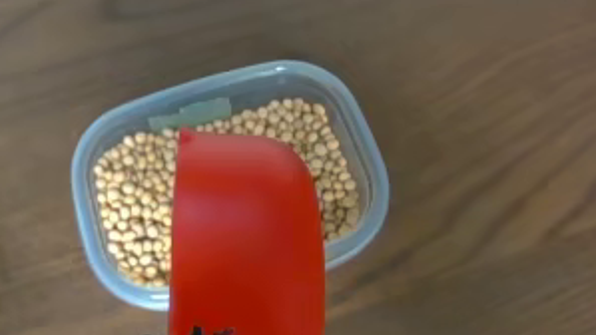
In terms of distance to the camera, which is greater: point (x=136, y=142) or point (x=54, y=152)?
point (x=54, y=152)
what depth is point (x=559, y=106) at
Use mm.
466 mm
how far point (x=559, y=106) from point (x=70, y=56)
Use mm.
332 mm
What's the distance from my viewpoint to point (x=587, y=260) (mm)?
420 mm
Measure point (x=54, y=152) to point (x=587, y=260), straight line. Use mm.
334 mm
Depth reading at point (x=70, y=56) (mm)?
447 mm
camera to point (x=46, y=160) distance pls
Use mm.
412 mm
